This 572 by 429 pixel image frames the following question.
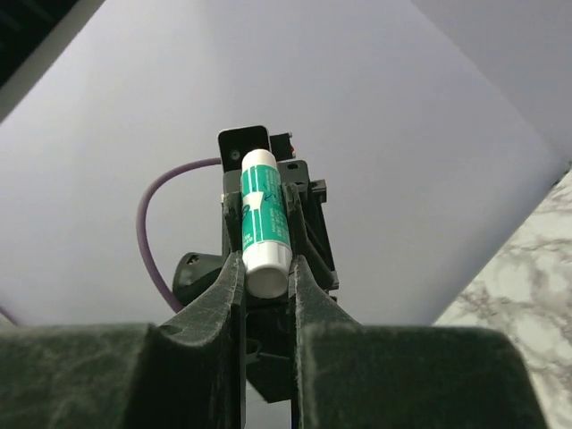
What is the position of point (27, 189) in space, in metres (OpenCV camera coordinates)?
(-0.514, -0.055, 0.681)

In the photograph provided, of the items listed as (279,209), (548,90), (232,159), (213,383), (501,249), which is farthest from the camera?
(501,249)

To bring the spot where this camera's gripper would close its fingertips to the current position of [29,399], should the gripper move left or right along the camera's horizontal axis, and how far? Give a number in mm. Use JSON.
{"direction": "left", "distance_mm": 17}

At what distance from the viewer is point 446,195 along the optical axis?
0.768 m

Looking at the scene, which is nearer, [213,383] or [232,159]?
[213,383]

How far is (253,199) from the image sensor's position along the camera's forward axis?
14.2 centimetres

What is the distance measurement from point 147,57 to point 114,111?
0.400 feet

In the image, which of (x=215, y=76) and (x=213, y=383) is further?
(x=215, y=76)

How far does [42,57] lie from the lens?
2062 millimetres

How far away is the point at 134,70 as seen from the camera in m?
0.677

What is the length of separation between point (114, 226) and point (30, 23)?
213.2 centimetres

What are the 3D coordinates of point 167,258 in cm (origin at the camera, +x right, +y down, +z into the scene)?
(-24.9, 8.6, 71.9)

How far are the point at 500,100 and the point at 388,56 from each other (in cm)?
26.9

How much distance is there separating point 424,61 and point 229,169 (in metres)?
0.624

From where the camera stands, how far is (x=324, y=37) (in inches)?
27.75

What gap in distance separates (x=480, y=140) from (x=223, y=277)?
0.807 m

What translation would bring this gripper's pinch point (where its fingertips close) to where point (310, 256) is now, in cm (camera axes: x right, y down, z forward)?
(1.7, 0.0, 2.6)

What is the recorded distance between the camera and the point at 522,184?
783mm

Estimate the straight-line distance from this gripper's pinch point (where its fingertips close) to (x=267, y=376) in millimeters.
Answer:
211

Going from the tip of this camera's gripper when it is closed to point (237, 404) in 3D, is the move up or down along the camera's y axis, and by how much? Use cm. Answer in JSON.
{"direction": "down", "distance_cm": 2.3}

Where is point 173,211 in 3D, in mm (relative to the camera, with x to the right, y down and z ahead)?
(-233, -12, 711)

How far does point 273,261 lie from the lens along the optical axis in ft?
0.387

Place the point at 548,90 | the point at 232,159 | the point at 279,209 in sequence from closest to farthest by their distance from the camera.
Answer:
the point at 279,209, the point at 232,159, the point at 548,90

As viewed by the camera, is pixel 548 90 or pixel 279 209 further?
pixel 548 90

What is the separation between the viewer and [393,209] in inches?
29.92

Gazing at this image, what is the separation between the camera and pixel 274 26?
0.693 metres

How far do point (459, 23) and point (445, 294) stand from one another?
0.567 m
